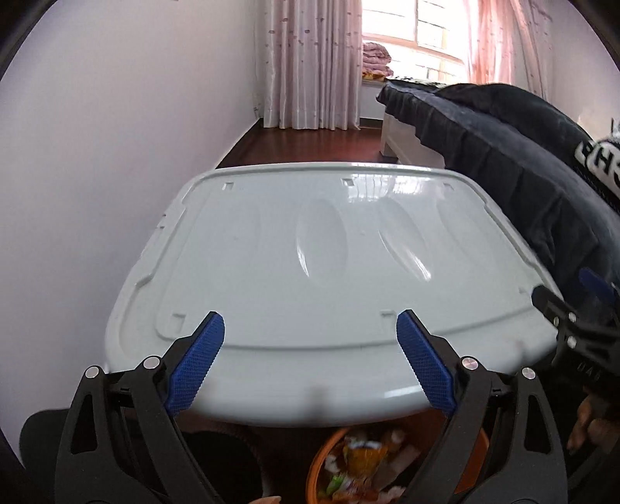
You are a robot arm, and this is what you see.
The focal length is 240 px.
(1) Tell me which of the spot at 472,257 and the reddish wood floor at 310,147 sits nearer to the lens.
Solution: The spot at 472,257.
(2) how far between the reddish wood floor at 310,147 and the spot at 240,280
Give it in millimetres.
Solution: 1498 millimetres.
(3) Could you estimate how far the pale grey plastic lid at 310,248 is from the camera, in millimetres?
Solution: 303 millimetres.
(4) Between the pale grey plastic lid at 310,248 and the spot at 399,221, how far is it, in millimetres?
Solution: 148 millimetres.
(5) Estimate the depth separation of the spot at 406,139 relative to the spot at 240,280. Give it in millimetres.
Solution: 771 millimetres.
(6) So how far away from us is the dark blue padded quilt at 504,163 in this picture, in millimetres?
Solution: 361 millimetres.
